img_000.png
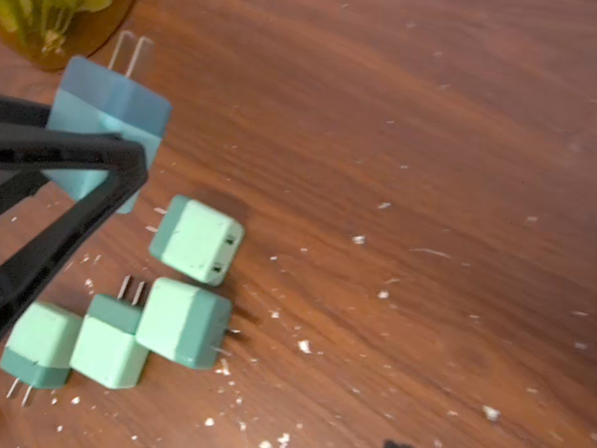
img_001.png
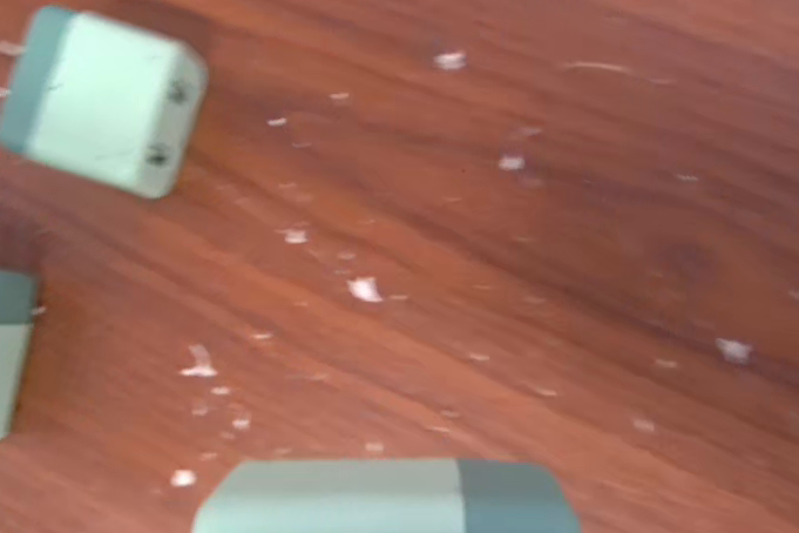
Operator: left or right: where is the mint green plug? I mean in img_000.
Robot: left
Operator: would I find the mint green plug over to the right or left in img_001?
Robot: left
